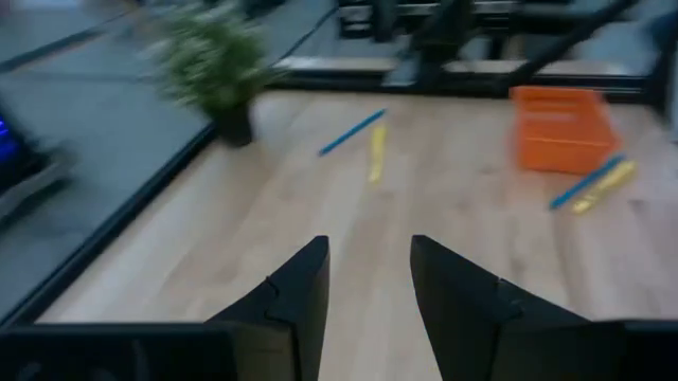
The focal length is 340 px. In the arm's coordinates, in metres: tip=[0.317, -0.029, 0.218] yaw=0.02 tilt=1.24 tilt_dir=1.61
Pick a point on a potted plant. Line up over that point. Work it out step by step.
Potted plant: at (215, 73)
Going straight down, the gripper lands: below the picture
Gap right in the picture ≈ -0.185 m
Gap up in the picture ≈ 0.389 m
Picture right, in the arm's axes = (cos(yaw), sin(yaw)) = (cos(0.02), sin(0.02)) = (1.000, 0.020)
Picture up, in the arm's axes = (-sin(yaw), cos(yaw)) = (-0.020, 1.000)
Move = gap right × picture right + gap up × picture up = -0.185 × (1.000, 0.020) + 0.389 × (-0.020, 1.000) = (-0.193, 0.385) m
New position = tip + move = (0.317, -0.029) + (-0.193, 0.385) = (0.124, 0.356) m
Length of the move = √((-0.193)² + 0.385²) = 0.431 m
Already lined up (within 0.02 m)? 0.431 ≥ 0.02, so no
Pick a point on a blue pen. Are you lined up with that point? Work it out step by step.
Blue pen: at (554, 205)
Going straight down, the gripper lands: below the picture
Gap right in the picture ≈ 0.238 m
Gap up in the picture ≈ 0.242 m
Picture right, in the arm's axes = (cos(yaw), sin(yaw)) = (cos(0.02), sin(0.02)) = (1.000, 0.020)
Picture up, in the arm's axes = (-sin(yaw), cos(yaw)) = (-0.020, 1.000)
Move = gap right × picture right + gap up × picture up = 0.238 × (1.000, 0.020) + 0.242 × (-0.020, 1.000) = (0.233, 0.247) m
New position = tip + move = (0.317, -0.029) + (0.233, 0.247) = (0.550, 0.218) m
Length of the move = √(0.233² + 0.247²) = 0.340 m
Lined up (within 0.02 m)? 0.340 ≥ 0.02, so no
